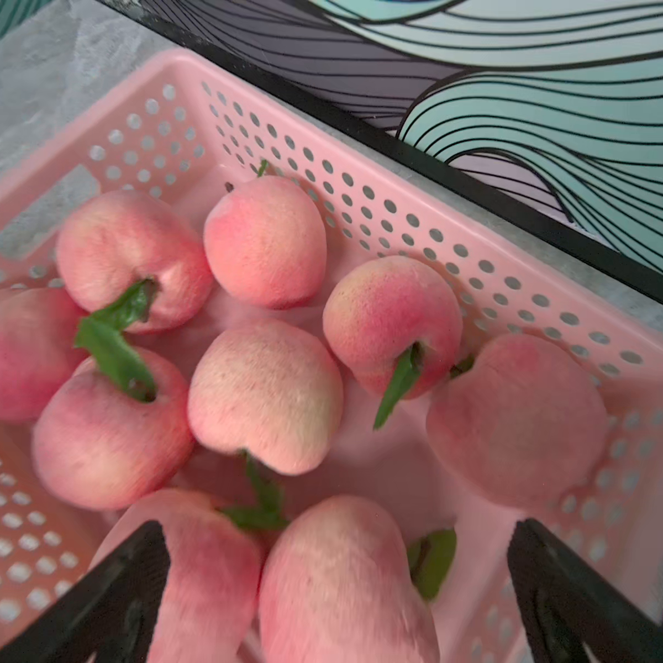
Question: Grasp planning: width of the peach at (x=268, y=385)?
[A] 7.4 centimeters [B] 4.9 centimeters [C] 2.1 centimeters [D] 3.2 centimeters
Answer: A

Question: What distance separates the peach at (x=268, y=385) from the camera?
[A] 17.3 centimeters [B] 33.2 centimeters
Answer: A

